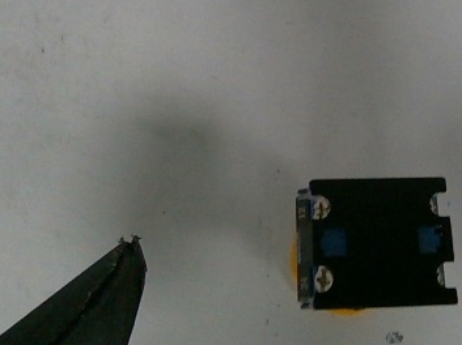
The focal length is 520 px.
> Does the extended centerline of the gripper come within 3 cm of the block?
Yes
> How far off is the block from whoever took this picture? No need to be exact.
That's 12 cm.
